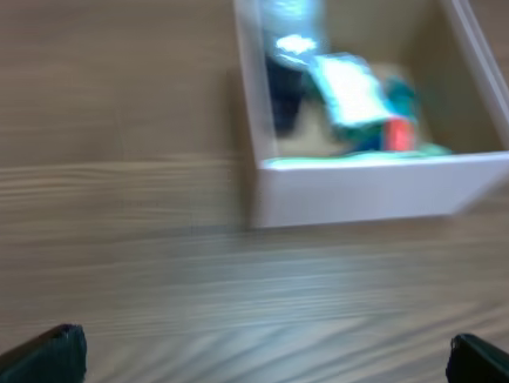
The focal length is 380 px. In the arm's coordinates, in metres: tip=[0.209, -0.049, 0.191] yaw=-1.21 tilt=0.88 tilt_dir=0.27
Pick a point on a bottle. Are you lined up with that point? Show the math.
Bottle: pixel (291, 17)
Spot straight below the gripper: (230, 371)
Error right in the image ≈ 0.027 m
Error up in the image ≈ 0.224 m
Image right, in the arm's axes = (cos(yaw), sin(yaw)) = (cos(-1.21), sin(-1.21)) = (0.353, -0.936)
Image up, in the arm's axes = (-sin(yaw), cos(yaw)) = (0.936, 0.353)
Move = error right × image right + error up × image up = 0.027 × (0.353, -0.936) + 0.224 × (0.936, 0.353) = (0.219, 0.054) m
Goal = tip + move = (0.209, -0.049) + (0.219, 0.054) = (0.428, 0.005) m
Length of the move = √(0.219² + 0.054²) = 0.226 m
Lined up (within 0.02 m)? 0.226 ≥ 0.02, so no
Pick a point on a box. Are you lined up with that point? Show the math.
Box: pixel (416, 37)
Spot straight below the gripper: (230, 371)
Error right in the image ≈ 0.172 m
Error up in the image ≈ 0.314 m
Image right, in the arm's axes = (cos(yaw), sin(yaw)) = (cos(-1.21), sin(-1.21)) = (0.353, -0.936)
Image up, in the arm's axes = (-sin(yaw), cos(yaw)) = (0.936, 0.353)
Move = error right × image right + error up × image up = 0.172 × (0.353, -0.936) + 0.314 × (0.936, 0.353) = (0.355, -0.050) m
Goal = tip + move = (0.209, -0.049) + (0.355, -0.050) = (0.564, -0.099) m
Length of the move = √(0.355² + (-0.050)²) = 0.359 m
Lined up (within 0.02 m)? 0.359 ≥ 0.02, so no
